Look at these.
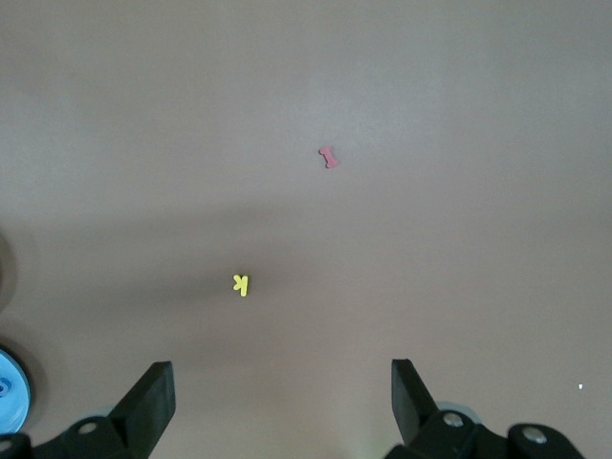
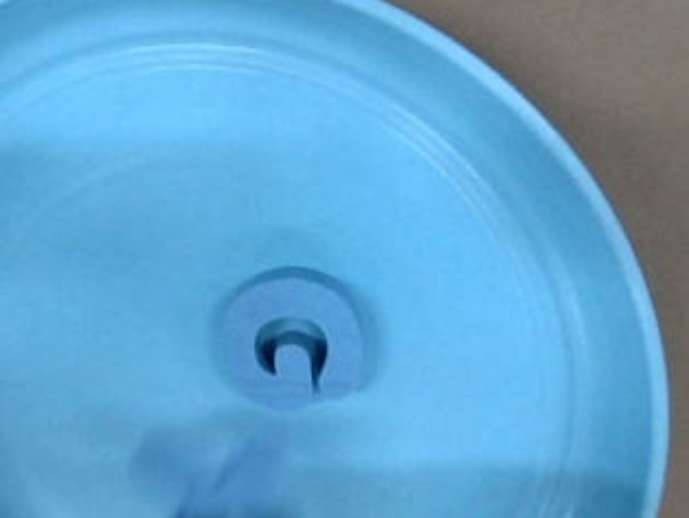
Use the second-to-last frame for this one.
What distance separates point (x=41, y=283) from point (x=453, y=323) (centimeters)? 67.7 cm
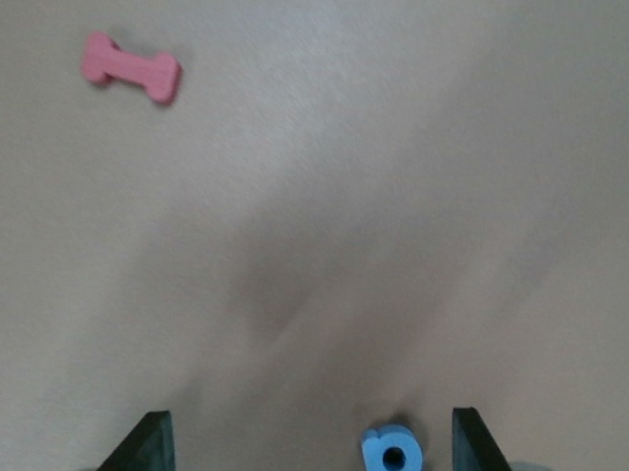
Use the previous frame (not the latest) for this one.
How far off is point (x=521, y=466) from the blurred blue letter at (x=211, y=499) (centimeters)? 7.7 cm
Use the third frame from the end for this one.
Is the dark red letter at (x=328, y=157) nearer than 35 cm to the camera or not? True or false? False
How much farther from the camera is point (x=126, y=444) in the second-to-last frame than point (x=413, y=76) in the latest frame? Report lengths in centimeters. 2.9 cm
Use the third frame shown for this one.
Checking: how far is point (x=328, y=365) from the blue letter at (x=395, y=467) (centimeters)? 5.1 cm
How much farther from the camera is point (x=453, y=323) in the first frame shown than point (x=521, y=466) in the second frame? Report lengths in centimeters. 42.9 cm
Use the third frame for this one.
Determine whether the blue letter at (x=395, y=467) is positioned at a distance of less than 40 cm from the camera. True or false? True
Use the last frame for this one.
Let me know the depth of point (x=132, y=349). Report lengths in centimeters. 19.0 cm
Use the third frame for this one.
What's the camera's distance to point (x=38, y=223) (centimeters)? 18.5 cm
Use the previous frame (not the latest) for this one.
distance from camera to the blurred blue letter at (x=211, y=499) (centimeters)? 21.2 cm
